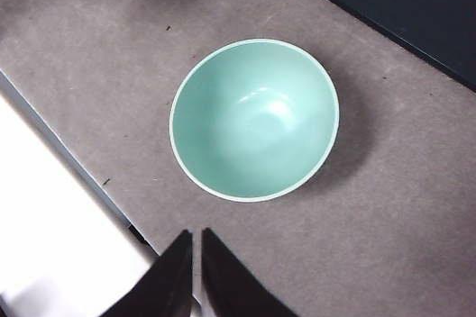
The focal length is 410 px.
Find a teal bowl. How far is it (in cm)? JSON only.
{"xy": [254, 119], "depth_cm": 34.0}
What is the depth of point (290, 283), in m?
0.301
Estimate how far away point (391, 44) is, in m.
0.321
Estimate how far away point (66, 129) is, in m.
0.402
